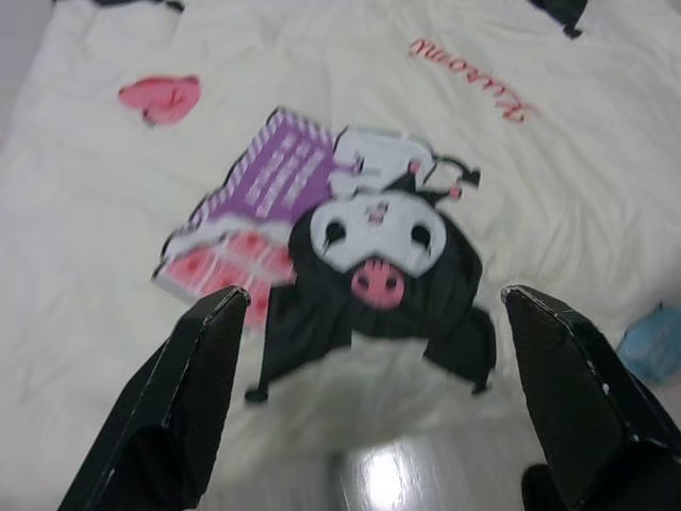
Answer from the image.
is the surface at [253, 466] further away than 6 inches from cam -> Yes.
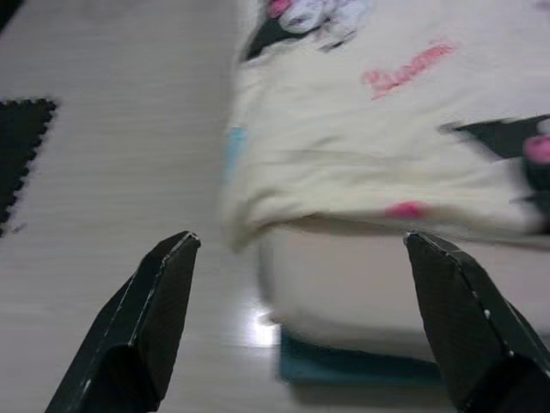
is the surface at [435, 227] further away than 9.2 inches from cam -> Yes.
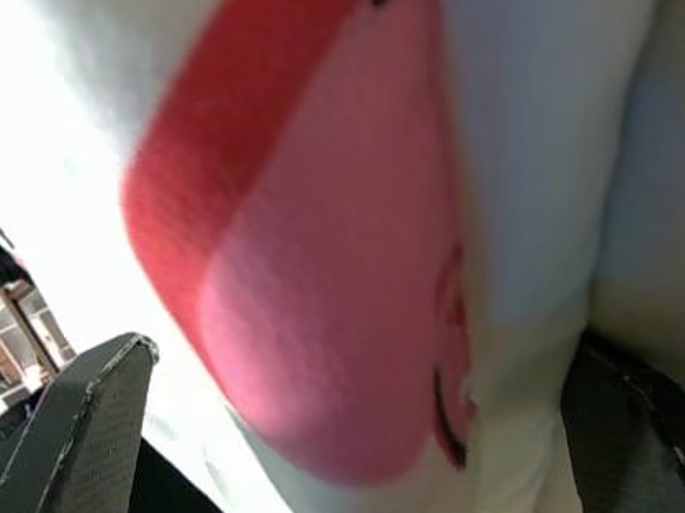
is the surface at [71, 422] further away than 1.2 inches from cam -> Yes.
